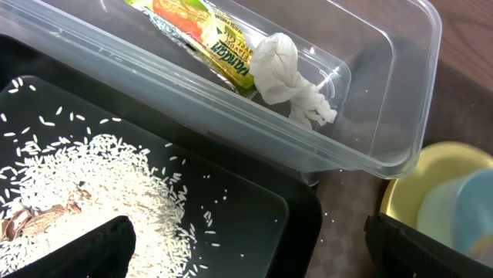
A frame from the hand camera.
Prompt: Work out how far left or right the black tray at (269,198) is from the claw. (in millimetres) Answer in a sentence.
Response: The left/right gap between the gripper fingers and the black tray at (269,198) measures 20 millimetres right.

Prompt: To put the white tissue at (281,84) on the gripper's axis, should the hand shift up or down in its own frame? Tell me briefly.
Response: The gripper should go up.

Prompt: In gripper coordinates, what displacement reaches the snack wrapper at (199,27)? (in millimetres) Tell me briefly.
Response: You'd move 43 millimetres left, 64 millimetres up and 172 millimetres forward.

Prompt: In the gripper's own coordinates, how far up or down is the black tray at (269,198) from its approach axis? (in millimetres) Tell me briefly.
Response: The gripper should go 70 millimetres down.

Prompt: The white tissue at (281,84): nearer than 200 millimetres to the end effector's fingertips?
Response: Yes.

